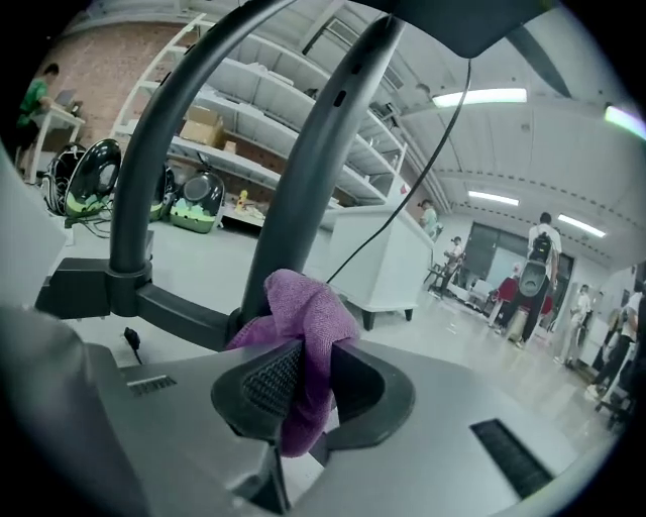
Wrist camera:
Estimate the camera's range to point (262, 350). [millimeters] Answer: Looks like 77 millimeters.
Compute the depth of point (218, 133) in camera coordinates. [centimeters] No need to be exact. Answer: Around 95 centimeters.
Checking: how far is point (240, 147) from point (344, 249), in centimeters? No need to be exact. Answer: About 182 centimeters.
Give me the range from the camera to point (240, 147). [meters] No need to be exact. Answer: Estimated at 1.43 meters.
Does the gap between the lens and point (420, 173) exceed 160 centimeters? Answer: yes
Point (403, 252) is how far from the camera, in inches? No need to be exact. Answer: About 21 inches from the camera.
